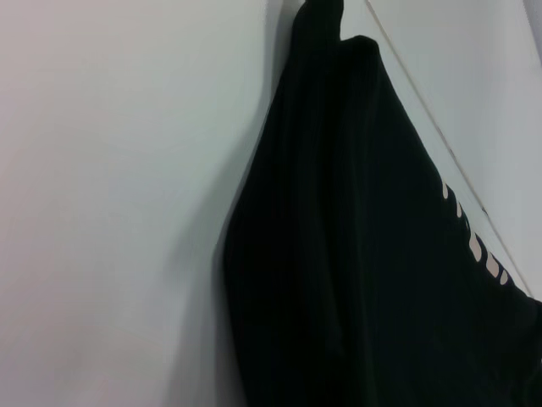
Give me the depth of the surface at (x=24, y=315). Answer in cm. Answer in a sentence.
The camera is separated from the surface at (x=24, y=315) by 13.6 cm.
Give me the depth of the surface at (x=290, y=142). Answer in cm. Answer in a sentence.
The camera is separated from the surface at (x=290, y=142) by 22.7 cm.
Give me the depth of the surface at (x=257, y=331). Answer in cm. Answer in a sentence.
The camera is separated from the surface at (x=257, y=331) by 19.6 cm.
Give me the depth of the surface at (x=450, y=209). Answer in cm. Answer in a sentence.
The camera is separated from the surface at (x=450, y=209) by 36.4 cm.
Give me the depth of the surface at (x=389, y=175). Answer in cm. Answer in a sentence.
The camera is separated from the surface at (x=389, y=175) by 31.0 cm.
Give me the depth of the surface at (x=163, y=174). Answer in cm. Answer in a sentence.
The camera is separated from the surface at (x=163, y=174) by 18.2 cm.
